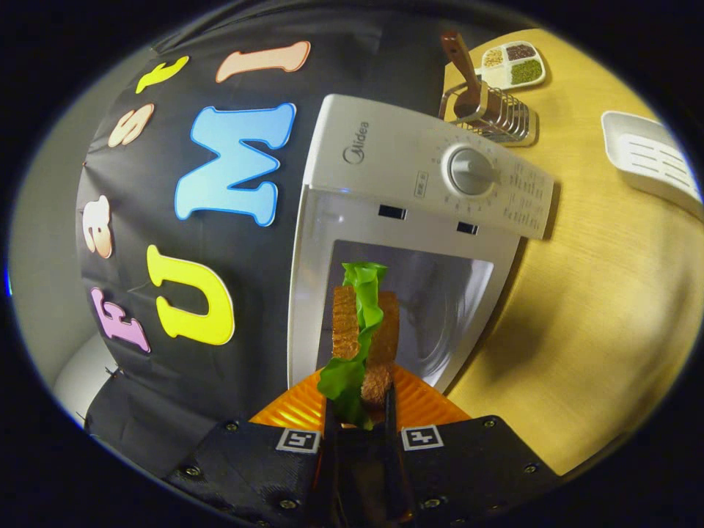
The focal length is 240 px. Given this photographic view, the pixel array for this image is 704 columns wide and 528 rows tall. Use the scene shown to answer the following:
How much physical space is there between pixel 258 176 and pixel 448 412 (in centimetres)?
55.6

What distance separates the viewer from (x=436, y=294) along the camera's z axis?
33.4 cm

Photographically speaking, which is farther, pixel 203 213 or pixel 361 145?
pixel 203 213

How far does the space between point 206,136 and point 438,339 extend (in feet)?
2.326

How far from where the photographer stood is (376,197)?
0.154m

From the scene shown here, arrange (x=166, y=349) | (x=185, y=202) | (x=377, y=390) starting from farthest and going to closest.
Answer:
(x=166, y=349), (x=185, y=202), (x=377, y=390)

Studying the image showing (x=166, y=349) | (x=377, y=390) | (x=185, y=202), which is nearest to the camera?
(x=377, y=390)

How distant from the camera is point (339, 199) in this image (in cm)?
17.5

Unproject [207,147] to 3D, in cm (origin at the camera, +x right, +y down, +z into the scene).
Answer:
(-35.8, -33.0, 43.1)

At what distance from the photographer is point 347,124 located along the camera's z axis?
126mm

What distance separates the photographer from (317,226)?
17.8 centimetres

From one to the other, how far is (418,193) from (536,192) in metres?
0.132

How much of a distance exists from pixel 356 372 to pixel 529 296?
237 mm

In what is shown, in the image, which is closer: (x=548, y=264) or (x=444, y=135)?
(x=444, y=135)

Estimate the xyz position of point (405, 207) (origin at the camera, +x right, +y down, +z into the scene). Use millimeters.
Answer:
(41, -50, 173)

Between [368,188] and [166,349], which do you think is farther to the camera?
[166,349]

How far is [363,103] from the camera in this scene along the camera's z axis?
0.122 metres

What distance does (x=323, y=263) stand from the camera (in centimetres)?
19.1

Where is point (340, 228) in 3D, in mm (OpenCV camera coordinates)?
(-9, -32, 185)

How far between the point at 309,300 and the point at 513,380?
26.8cm

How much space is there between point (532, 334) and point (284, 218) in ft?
1.680

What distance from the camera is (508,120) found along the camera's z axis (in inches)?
6.95

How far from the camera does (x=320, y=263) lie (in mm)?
190
